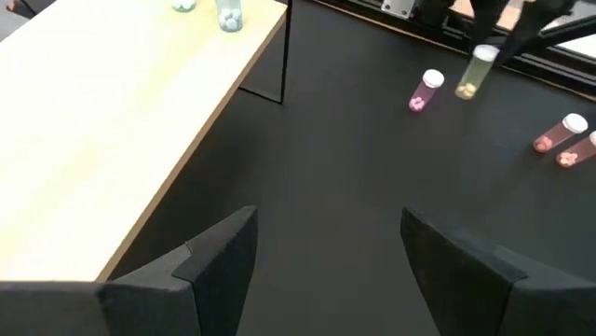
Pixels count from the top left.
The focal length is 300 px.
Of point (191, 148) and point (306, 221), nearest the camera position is point (191, 148).
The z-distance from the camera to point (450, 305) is 8 centimetres.
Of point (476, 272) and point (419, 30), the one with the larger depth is point (419, 30).
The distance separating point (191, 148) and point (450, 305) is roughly 21 centimetres.
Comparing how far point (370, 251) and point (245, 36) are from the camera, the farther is point (370, 251).
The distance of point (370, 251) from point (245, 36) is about 27 centimetres.
